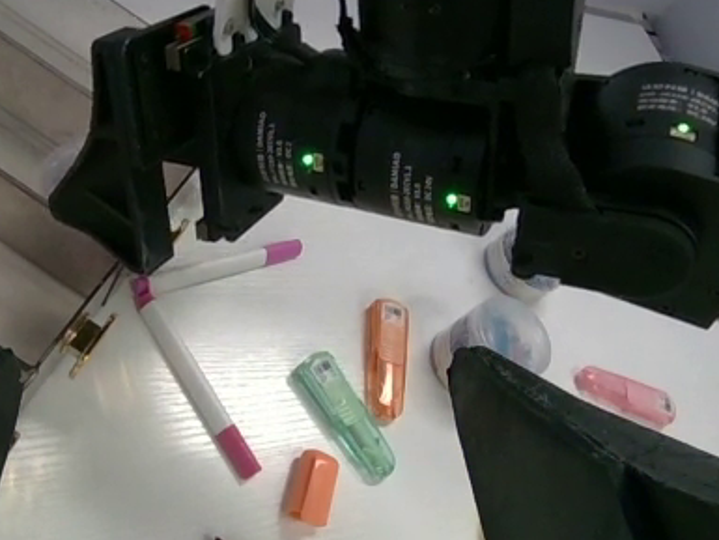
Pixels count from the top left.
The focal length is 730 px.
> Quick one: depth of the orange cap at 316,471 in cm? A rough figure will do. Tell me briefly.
It's 42 cm away.
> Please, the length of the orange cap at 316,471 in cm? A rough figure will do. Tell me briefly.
Roughly 4 cm at its longest.
